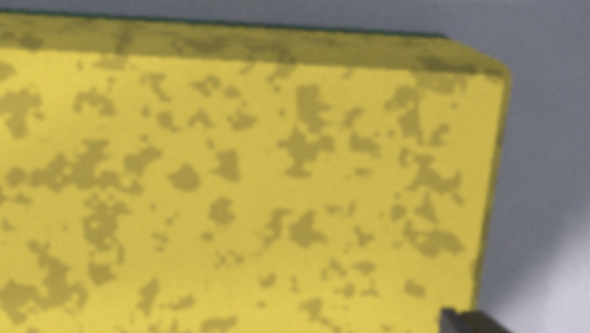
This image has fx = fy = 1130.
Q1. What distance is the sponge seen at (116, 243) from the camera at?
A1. 6.3 inches

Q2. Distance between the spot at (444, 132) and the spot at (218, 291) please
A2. 1.5 inches

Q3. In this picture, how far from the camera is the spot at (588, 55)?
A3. 7.7 inches

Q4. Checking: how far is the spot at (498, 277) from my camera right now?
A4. 8.0 inches

